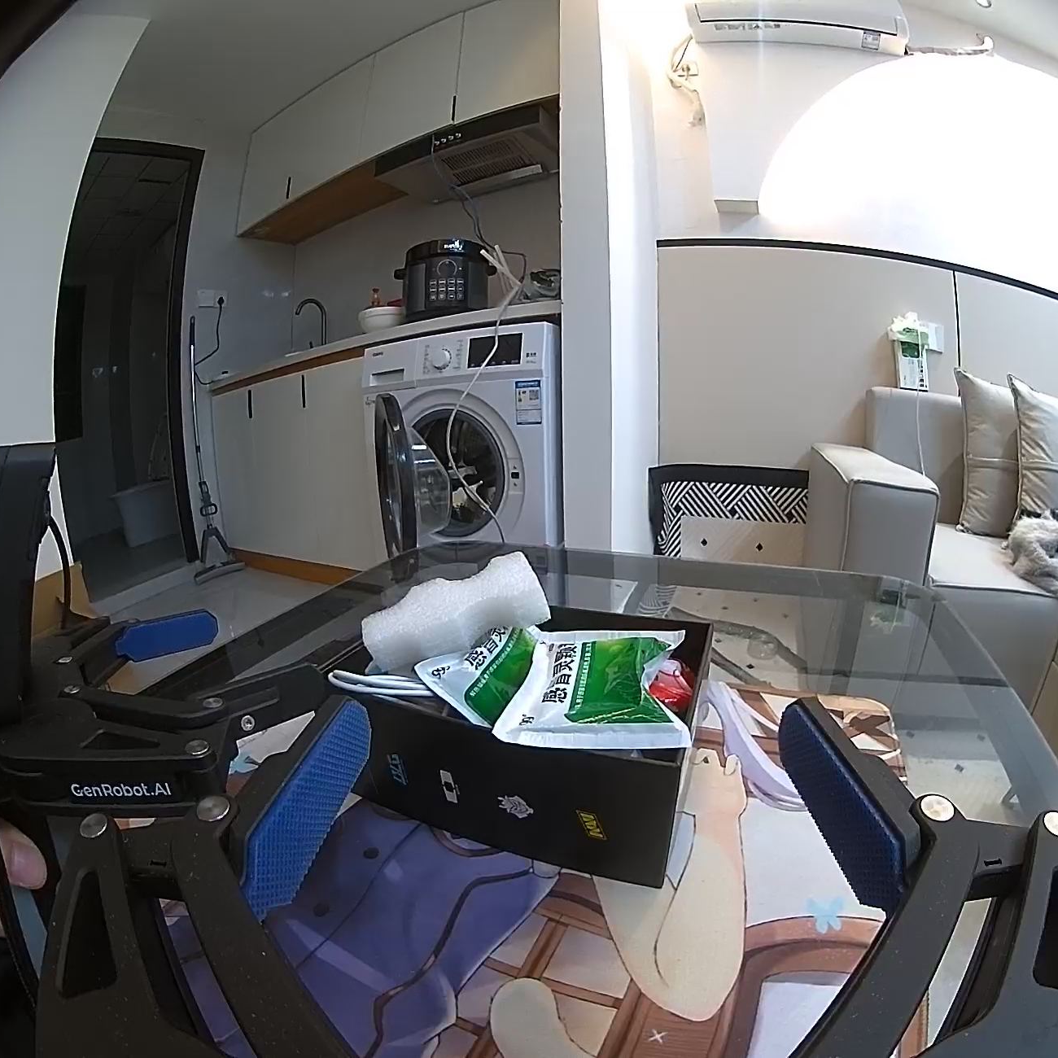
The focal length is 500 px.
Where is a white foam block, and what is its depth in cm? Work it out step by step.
Position in the image: (439, 615)
Opposite edges: (365, 644), (539, 583)
Size in the image = sqrt((539 - 365)^2 + (644 - 583)^2) = 184 px
Real size ≈ 9.2 cm
Depth = focal length * real size / size in the image = 500 * 9.2 / 184 = 25.0 cm
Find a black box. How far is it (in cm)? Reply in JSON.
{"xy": [602, 813], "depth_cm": 17.3}
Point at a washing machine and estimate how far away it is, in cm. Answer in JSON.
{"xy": [503, 461], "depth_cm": 123.8}
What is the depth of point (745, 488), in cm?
155.8
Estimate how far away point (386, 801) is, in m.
0.22
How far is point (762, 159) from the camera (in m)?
1.17
